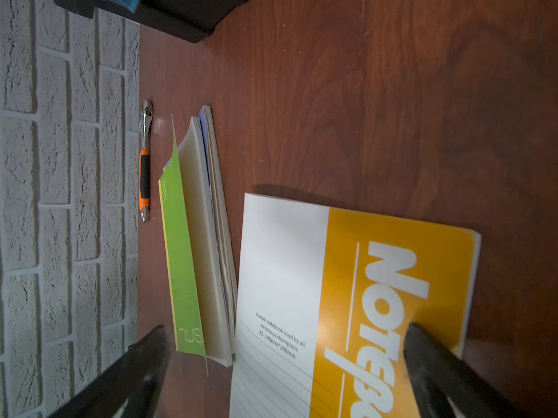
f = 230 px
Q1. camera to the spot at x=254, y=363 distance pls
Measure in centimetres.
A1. Roughly 18.1 cm.

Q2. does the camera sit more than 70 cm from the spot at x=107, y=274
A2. no

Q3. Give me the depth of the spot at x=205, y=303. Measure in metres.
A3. The spot at x=205, y=303 sits about 0.224 m away.

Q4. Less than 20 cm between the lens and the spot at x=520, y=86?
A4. yes

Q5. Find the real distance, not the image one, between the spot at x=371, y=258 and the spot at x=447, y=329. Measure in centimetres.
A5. They're about 3.6 cm apart.

